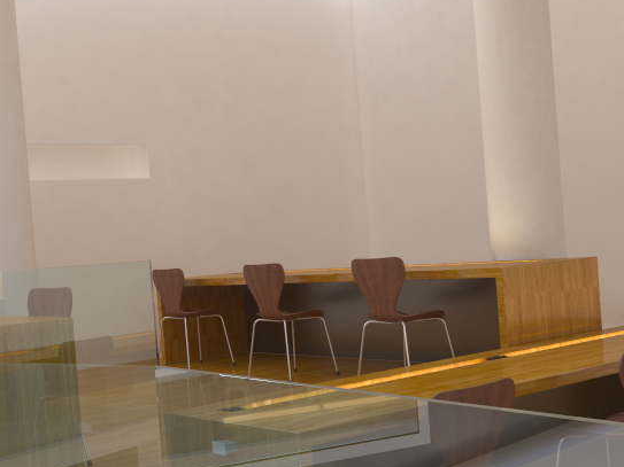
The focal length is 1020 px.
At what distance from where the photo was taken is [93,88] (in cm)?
758

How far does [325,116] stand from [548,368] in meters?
5.34

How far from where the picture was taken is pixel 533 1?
5776 mm

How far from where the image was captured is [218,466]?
3242 millimetres

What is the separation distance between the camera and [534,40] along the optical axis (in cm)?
577

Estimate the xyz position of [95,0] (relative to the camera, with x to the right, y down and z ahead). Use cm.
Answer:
(-161, -173, 764)

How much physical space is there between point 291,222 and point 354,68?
5.27 ft

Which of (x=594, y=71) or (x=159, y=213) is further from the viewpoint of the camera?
(x=159, y=213)

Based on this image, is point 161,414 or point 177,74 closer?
point 161,414

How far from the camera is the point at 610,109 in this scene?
7.26 meters

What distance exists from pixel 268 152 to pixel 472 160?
1.70 metres

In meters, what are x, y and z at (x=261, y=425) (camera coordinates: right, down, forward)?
(-0.15, 0.57, 3.01)

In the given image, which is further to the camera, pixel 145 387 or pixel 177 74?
pixel 177 74

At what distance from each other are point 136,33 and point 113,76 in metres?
0.41

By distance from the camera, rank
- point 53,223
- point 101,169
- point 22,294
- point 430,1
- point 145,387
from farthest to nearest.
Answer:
point 430,1 → point 101,169 → point 53,223 → point 145,387 → point 22,294

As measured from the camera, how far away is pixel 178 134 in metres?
8.03

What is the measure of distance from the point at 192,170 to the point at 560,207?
129 inches

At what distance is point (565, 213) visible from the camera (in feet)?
24.9

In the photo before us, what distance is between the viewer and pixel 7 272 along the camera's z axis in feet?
10.6

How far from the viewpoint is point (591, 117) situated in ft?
24.2

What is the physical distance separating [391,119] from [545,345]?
177 inches

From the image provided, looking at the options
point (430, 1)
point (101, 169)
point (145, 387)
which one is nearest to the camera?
point (145, 387)

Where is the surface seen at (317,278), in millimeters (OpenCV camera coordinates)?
(33, 260, 5889)
